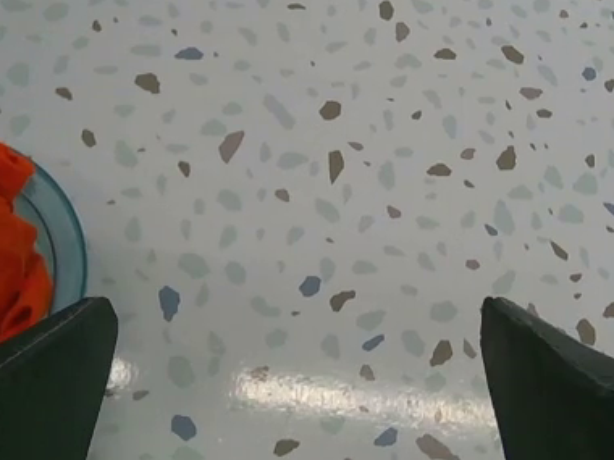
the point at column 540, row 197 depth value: 46.6 centimetres.
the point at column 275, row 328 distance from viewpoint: 39.4 centimetres.
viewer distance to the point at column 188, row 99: 44.1 centimetres.
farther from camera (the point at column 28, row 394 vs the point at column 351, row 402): The point at column 351, row 402.
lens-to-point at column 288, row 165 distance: 43.7 centimetres.
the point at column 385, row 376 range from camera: 39.5 centimetres.
